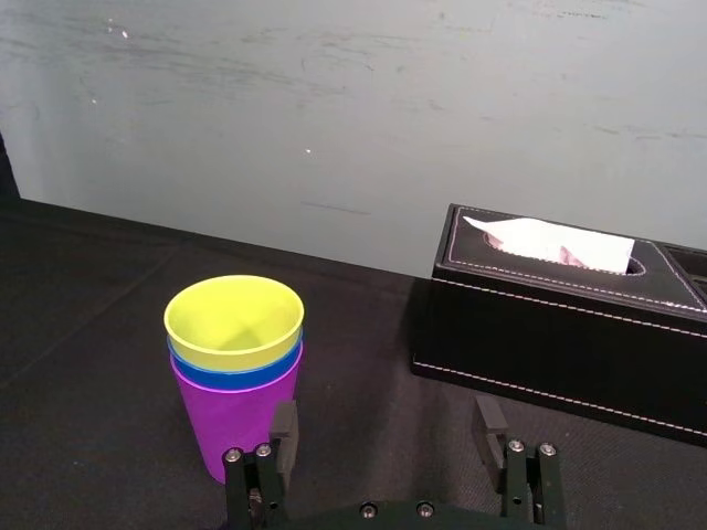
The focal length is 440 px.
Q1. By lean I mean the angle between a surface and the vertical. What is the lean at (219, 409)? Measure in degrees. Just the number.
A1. 7

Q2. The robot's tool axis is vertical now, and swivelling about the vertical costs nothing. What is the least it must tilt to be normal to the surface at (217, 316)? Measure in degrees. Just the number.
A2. 85

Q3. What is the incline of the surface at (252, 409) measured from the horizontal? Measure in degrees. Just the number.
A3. 84

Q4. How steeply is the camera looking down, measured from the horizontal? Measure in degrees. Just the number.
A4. 29

